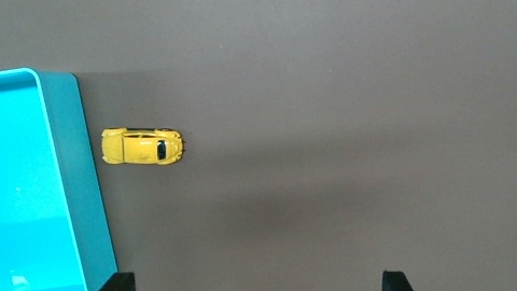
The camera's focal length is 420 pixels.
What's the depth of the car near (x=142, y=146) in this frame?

53.7 cm

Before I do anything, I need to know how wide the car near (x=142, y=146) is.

4.5 cm

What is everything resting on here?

A flat grey surface

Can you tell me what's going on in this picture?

A small yellow toy car sits next to a bright blue open container on a grey surface, with dark tips showing at the bottom edge.

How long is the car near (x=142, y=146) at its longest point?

10.6 cm

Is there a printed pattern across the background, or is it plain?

Plain, with soft shadows

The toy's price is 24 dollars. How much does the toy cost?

The toy costs 24 dollars.

